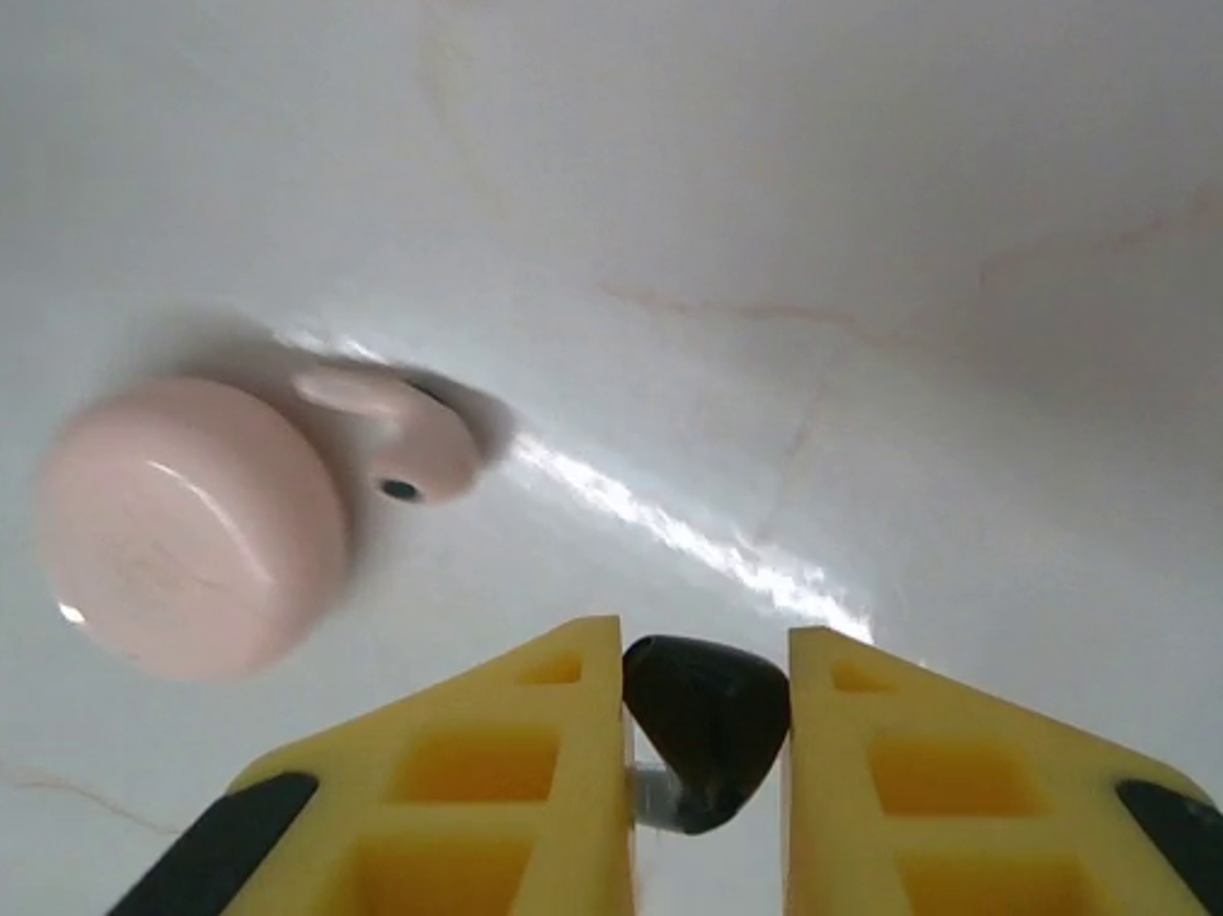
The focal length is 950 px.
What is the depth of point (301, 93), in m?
0.141
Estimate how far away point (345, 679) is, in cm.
16.5
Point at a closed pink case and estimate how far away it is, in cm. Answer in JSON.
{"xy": [185, 524], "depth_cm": 13.9}
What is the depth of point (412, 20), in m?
0.135
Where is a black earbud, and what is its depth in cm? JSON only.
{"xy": [710, 730], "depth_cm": 8.2}
